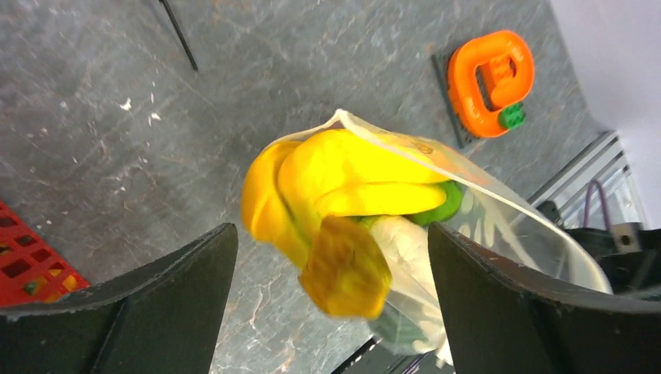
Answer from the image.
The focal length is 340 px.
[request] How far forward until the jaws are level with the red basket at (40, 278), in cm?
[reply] 1.6cm
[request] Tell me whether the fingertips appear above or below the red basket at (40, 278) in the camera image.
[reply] above
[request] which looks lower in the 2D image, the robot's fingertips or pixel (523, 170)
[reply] the robot's fingertips
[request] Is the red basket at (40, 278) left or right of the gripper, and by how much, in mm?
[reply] 196mm to the left
